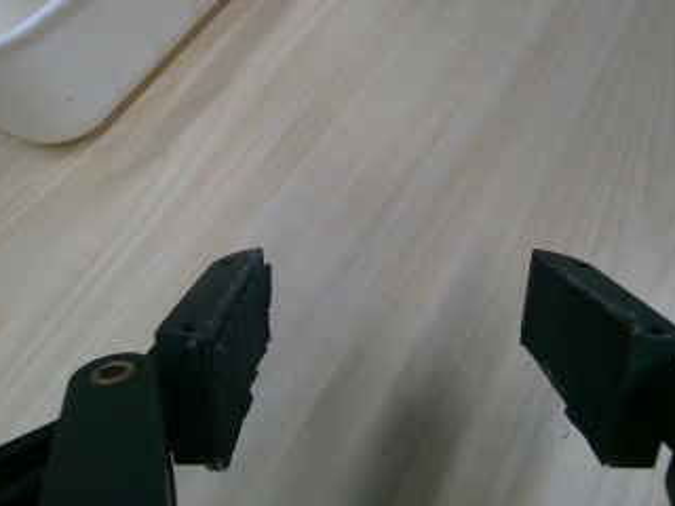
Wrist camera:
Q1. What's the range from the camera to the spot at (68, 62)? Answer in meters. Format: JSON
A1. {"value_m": 0.155}

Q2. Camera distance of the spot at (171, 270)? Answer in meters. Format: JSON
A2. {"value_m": 0.156}

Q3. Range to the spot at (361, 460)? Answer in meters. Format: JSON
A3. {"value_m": 0.125}

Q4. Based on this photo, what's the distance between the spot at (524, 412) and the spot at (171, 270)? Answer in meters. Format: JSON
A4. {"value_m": 0.119}

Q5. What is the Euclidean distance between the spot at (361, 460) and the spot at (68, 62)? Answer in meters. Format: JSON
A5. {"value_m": 0.157}

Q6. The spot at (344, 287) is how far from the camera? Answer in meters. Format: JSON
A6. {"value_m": 0.148}

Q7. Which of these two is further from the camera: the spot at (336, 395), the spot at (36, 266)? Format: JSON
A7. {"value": "spot at (36, 266)"}

